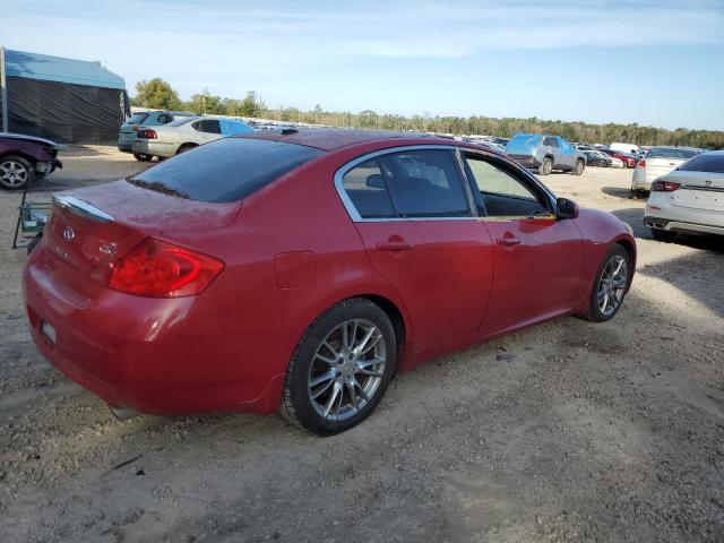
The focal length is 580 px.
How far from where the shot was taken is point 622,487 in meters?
2.81

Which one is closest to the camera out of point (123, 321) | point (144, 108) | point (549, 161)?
point (123, 321)

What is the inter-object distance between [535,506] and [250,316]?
1.56 meters

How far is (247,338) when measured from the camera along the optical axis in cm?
258

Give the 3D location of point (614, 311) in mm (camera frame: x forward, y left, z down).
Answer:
(5258, -2309, 367)

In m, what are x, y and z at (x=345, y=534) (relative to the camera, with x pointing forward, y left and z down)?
(2.37, 0.07, 1.08)

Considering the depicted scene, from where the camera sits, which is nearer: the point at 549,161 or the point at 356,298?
the point at 356,298

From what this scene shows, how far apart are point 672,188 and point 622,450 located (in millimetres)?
6768

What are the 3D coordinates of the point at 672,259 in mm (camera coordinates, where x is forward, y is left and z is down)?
(8188, -4416, -169)

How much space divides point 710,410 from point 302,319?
9.03 feet

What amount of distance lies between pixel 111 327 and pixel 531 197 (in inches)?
127

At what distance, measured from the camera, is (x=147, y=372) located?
94.8 inches

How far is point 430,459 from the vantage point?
2.93 metres

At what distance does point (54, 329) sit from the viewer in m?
2.67

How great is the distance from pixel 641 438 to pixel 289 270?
2.23 meters

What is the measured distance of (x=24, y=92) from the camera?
22.5 m

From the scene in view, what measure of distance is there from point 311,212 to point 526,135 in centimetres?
2253

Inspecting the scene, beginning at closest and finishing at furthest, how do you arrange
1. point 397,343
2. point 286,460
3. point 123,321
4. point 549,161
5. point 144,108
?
1. point 123,321
2. point 286,460
3. point 397,343
4. point 549,161
5. point 144,108

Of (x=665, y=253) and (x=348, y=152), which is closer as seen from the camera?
(x=348, y=152)

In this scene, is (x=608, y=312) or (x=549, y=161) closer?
(x=608, y=312)

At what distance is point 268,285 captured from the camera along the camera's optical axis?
2594 millimetres

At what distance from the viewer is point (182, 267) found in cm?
241

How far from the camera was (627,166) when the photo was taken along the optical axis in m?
39.8
